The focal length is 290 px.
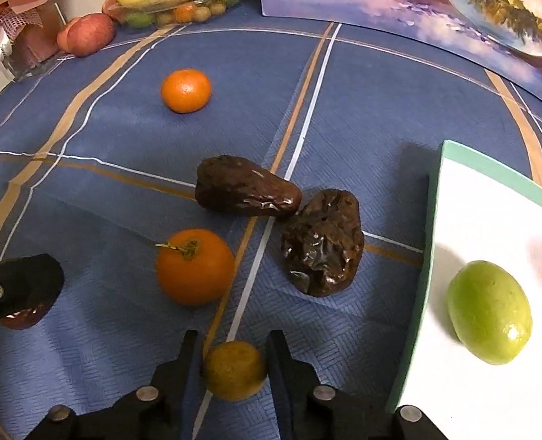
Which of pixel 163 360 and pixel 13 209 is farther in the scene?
pixel 13 209

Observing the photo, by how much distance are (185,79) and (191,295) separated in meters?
0.159

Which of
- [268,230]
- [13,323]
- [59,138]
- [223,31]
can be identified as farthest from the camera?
[223,31]

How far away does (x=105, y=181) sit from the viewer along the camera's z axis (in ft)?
0.593

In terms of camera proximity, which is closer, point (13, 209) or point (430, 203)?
point (430, 203)

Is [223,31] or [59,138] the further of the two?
[223,31]

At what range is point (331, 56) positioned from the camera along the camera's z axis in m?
0.239

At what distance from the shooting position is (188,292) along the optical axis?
11.7 centimetres

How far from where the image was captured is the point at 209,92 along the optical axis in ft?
0.669

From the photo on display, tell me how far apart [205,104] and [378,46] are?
19.8cm

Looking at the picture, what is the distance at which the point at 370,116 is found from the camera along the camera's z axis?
0.193 metres

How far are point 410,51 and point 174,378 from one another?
1.152 feet

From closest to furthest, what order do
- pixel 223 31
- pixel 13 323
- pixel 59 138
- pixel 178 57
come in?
pixel 13 323, pixel 59 138, pixel 178 57, pixel 223 31

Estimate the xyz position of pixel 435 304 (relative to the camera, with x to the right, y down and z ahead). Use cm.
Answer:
(8.4, 3.8, 12.5)

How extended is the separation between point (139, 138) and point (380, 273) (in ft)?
0.613

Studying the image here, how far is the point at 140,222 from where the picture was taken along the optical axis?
160 millimetres

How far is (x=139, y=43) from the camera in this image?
30.7 cm

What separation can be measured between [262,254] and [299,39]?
242 millimetres

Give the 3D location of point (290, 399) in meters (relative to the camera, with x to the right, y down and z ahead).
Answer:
(0.007, 0.051, 0.072)

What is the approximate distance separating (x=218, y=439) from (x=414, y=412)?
86 millimetres

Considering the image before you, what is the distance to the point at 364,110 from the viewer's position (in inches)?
7.75

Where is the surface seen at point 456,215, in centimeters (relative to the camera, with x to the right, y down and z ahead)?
(11.2, -0.7, 15.0)

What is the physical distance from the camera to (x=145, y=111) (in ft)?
0.710
